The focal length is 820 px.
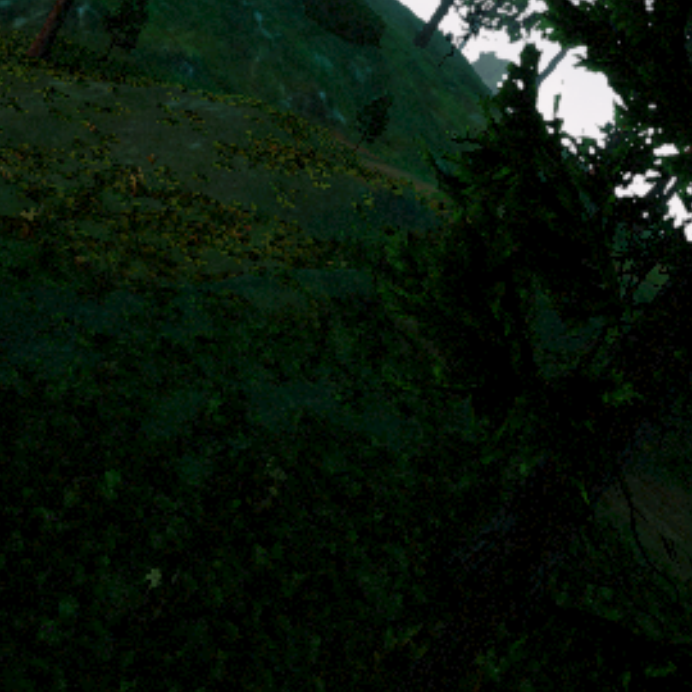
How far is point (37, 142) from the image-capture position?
26147 mm

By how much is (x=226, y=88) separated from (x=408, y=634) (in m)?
36.7

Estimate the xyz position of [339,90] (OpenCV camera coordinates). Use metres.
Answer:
(-0.58, -15.82, 49.73)

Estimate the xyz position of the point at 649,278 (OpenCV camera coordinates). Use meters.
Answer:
(18.13, -4.39, 52.63)

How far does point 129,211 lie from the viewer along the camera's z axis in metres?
21.4

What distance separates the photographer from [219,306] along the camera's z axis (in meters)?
18.2

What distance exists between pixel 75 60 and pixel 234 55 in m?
13.3

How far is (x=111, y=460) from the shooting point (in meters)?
12.8

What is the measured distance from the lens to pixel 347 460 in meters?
14.9

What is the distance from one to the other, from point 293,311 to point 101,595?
1020 cm

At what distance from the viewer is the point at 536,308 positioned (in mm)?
29753

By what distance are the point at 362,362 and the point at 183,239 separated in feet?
20.6

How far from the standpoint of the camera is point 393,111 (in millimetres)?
53119

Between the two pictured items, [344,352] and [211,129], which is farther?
[211,129]

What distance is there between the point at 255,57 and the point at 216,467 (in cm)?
3798

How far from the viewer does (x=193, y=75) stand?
132 ft

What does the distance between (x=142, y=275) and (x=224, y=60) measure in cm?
2875

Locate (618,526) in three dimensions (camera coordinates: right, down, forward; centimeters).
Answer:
(517, 343, 1713)

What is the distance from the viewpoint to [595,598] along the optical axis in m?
13.4

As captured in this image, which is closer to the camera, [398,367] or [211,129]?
[398,367]
